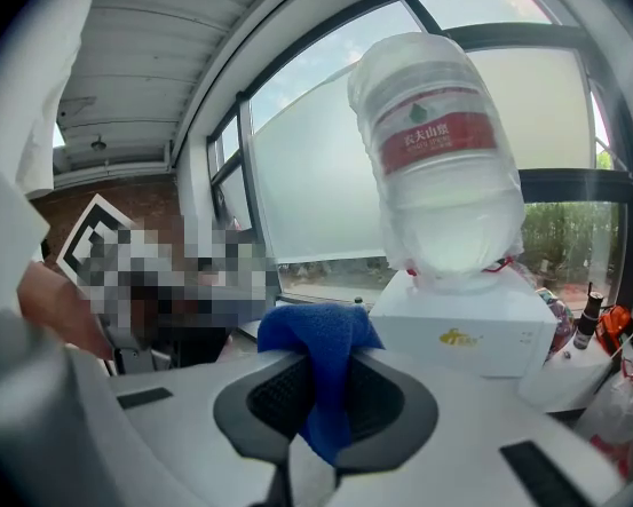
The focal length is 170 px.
Is the cloth at column 317, row 342 in excess of 2.6 inches from the lens? yes
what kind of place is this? a room with big windows
depth of point column 250, row 213 relative to the dispenser at column 472, row 324, how much more about 55.8 inches
Q: distance between point column 371, row 129 and the dispenser at column 472, row 324? about 14.4 inches
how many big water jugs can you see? there's one big water jug.
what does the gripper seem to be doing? holding a blue cloth, maybe for wiping
